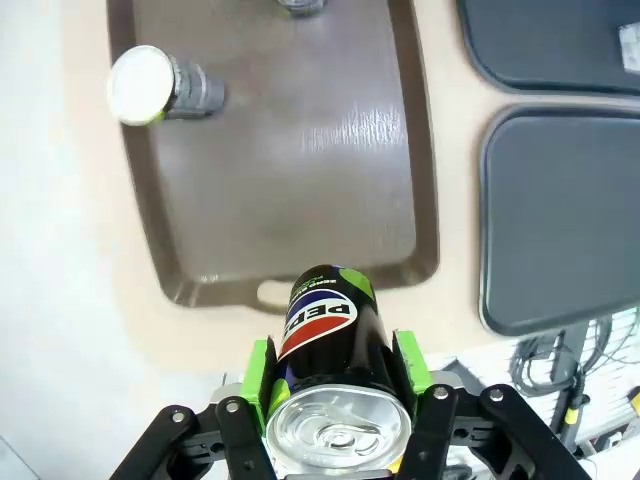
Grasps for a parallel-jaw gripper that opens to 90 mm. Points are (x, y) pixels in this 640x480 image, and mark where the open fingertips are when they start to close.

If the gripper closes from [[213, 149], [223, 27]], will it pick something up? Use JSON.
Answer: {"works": false, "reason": "misses"}

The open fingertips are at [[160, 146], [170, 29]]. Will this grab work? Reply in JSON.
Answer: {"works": true}

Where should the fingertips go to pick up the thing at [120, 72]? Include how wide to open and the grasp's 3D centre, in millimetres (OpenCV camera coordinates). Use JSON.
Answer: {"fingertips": [[151, 136], [169, 38]], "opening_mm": 76, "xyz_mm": [-118, -115, 230]}

